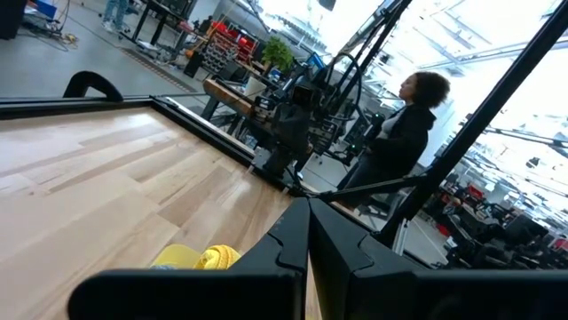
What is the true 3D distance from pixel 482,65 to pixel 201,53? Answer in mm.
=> about 4242mm
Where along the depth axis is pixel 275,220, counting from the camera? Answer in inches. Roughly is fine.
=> about 21in
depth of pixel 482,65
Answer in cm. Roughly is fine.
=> about 421cm
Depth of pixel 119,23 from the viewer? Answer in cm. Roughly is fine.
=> about 458cm
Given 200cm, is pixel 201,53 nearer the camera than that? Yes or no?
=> no
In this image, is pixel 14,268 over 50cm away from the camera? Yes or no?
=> no
